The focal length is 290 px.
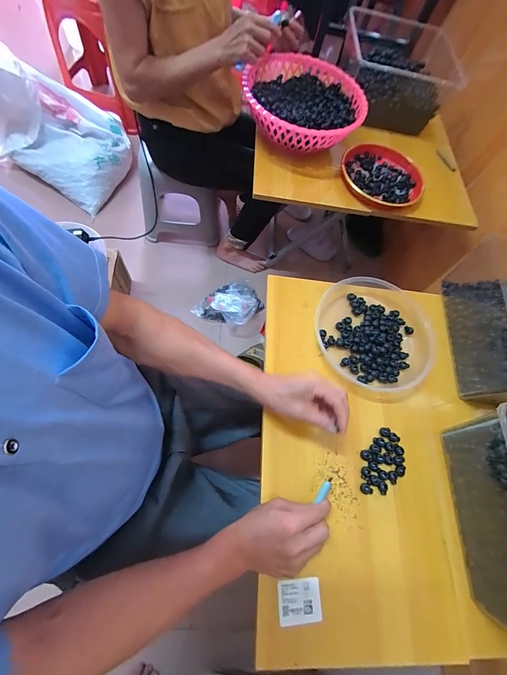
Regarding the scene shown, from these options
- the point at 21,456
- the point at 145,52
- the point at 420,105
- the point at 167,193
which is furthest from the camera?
the point at 167,193

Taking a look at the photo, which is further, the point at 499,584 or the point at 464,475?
the point at 464,475

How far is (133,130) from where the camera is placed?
54.74 inches

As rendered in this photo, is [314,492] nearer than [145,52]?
Yes

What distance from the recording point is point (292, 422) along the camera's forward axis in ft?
1.613

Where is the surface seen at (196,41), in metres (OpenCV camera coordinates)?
(-0.117, -0.612, 0.595)

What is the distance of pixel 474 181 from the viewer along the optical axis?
915 mm

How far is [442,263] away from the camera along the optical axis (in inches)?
45.70

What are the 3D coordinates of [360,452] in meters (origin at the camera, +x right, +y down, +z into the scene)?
(0.180, 0.192, 0.484)

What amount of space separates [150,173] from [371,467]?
106.0cm

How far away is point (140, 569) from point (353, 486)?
0.323m

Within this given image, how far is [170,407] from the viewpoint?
0.519 m

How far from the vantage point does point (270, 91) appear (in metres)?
0.741

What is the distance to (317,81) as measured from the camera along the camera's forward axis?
30.36 inches

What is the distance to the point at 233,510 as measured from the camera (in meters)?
0.518

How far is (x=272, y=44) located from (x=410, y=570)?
105.8cm

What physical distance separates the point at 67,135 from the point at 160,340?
123.6 centimetres

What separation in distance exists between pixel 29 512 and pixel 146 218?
1.114 meters

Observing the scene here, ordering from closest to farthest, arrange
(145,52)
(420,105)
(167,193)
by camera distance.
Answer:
(145,52), (420,105), (167,193)

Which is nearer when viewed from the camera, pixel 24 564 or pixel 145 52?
pixel 24 564

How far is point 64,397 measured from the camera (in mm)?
252

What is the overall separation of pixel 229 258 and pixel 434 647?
45.20 inches

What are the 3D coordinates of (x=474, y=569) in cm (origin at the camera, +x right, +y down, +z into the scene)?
(32.9, 34.6, 42.9)
